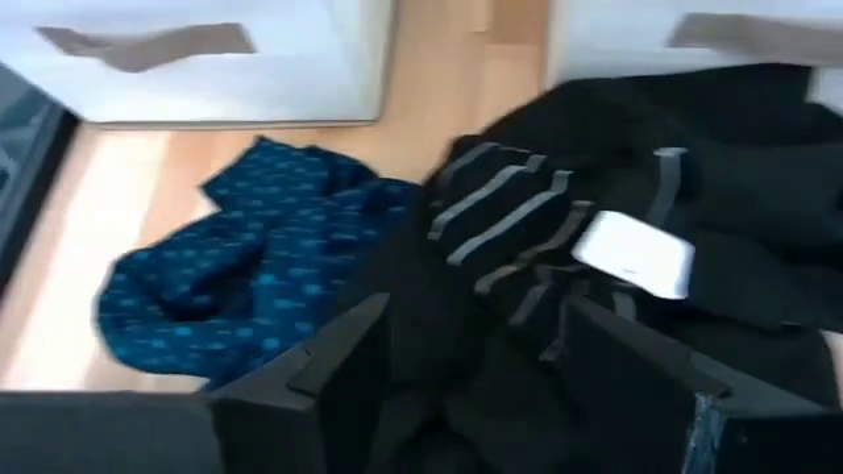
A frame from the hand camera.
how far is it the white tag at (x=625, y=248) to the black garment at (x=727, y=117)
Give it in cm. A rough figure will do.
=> 15 centimetres
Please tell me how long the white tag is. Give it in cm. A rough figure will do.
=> 4 centimetres
